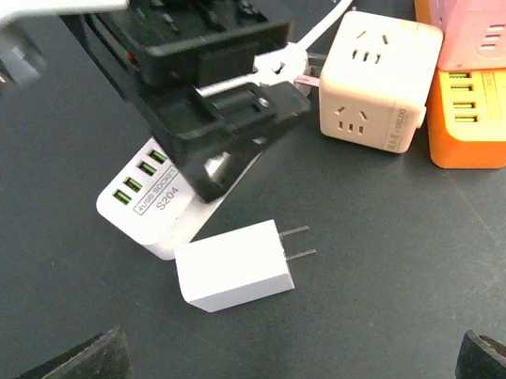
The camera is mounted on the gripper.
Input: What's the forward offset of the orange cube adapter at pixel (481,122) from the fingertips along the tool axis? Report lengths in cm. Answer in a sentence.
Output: Only counting the approach direction, the orange cube adapter at pixel (481,122) is forward of the fingertip plane by 14.1 cm.
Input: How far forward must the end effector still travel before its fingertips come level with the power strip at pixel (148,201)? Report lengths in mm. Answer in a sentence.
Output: Looking down the gripper's axis, the fingertips are behind the power strip at pixel (148,201) by 122 mm.
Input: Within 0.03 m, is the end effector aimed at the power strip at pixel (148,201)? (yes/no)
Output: No
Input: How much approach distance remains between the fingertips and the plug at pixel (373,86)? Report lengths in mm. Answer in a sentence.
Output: Only counting the approach direction, the plug at pixel (373,86) is forward of the fingertip plane by 133 mm.
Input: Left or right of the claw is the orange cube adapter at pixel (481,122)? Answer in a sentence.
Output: The orange cube adapter at pixel (481,122) is positioned to the gripper's right.
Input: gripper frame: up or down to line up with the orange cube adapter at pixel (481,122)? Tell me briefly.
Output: It's up.
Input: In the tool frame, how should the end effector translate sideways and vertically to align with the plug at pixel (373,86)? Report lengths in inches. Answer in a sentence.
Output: Move the gripper 1.6 in to the right and 2.2 in up.
